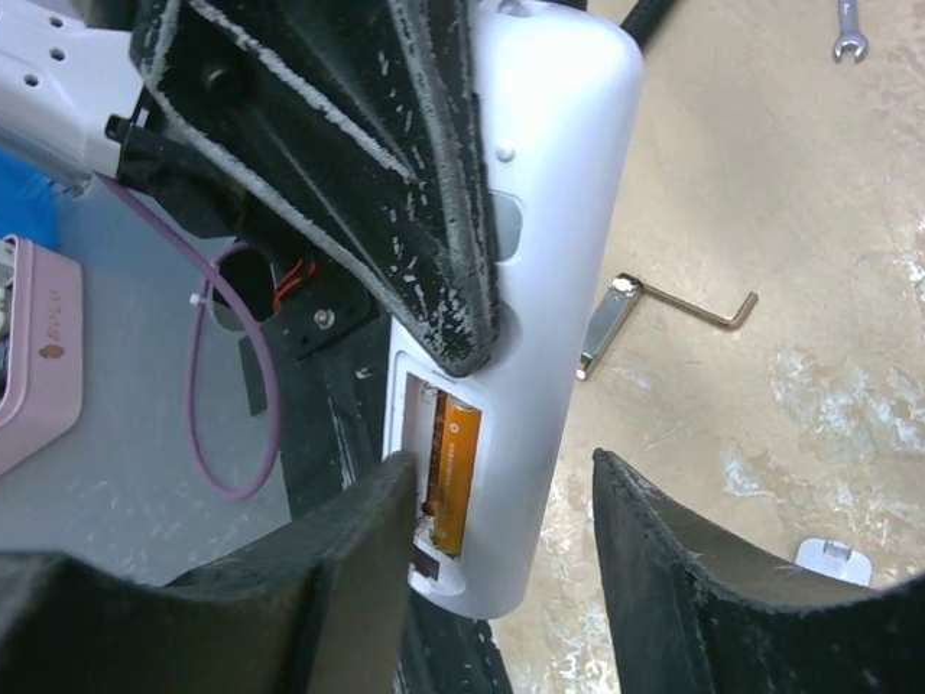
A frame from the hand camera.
If you want to line up with the wrench, is it a left or a right move? Return JSON.
Answer: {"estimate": "right"}
distance camera the wrench
Answer in millimetres. Return JSON.
Answer: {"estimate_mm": 323}
Can you tell me the distance from the gripper's fingers to the orange battery at (463,418) in millimetres? Return JSON.
Answer: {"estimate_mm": 22}
